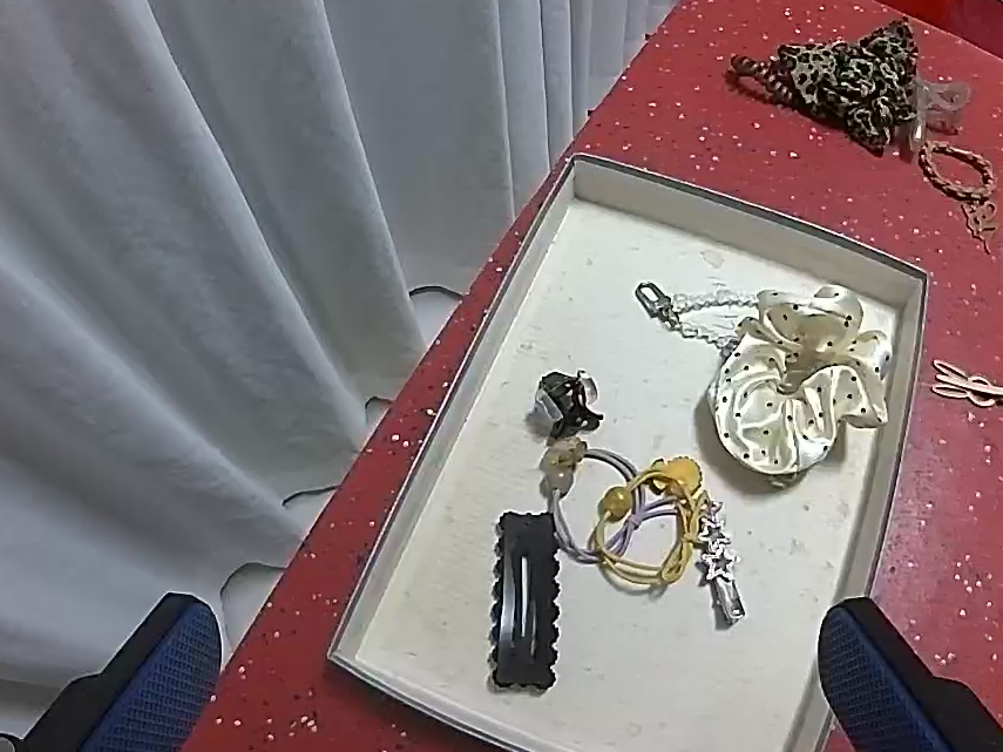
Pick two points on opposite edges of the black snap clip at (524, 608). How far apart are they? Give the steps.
Physical span ~ 8.1 cm
Edges: (522, 691), (528, 513)
Span in the image = sqrt((528 - 522)**2 + (691 - 513)**2) = 178 px
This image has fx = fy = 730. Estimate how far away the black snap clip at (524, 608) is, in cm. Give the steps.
Distance = focal length * physical span / span in the image = 730 * 8.1 / 178 = 33.2 cm
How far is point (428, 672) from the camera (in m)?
0.309
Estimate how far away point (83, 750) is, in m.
0.068
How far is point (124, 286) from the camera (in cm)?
45.4
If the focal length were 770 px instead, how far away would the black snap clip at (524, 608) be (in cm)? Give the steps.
Distance = focal length * physical span / span in the image = 770 * 8.1 / 178 = 35.0 cm
